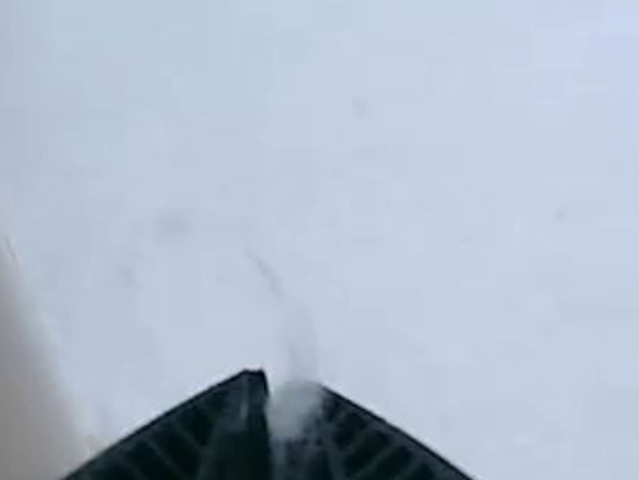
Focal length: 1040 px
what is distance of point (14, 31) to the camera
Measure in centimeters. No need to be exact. 37 centimeters
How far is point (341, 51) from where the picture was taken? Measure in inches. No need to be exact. 14 inches
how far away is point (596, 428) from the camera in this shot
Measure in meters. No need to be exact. 0.26 meters
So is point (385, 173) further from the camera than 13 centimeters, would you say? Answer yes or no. Yes
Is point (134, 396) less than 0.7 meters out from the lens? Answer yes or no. Yes
